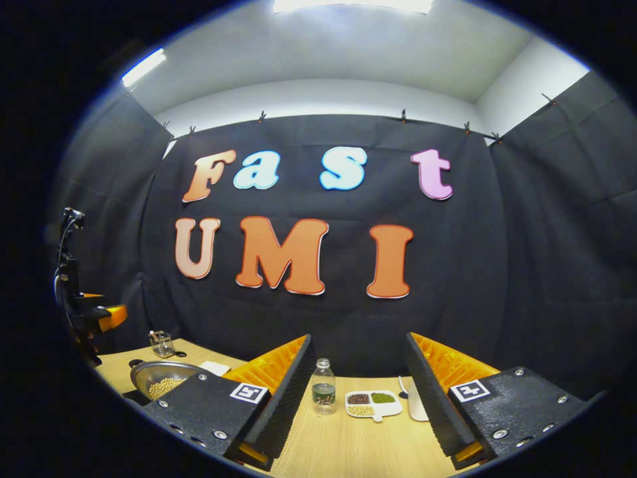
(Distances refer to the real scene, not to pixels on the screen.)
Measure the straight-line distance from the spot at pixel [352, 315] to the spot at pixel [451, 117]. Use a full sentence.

In the real scene, the spot at pixel [352, 315] and the spot at pixel [451, 117] are separated by 202.2 cm, point to point.

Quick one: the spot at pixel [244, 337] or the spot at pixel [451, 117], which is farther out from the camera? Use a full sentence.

Between the spot at pixel [451, 117] and the spot at pixel [244, 337], the more distant from the lens is the spot at pixel [451, 117].

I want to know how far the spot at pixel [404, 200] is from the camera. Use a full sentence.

The distance between the lens and the spot at pixel [404, 200] is 66.6 cm.

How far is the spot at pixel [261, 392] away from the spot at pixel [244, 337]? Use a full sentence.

Measured point to point, the spot at pixel [261, 392] and the spot at pixel [244, 337] are 80.2 cm apart.

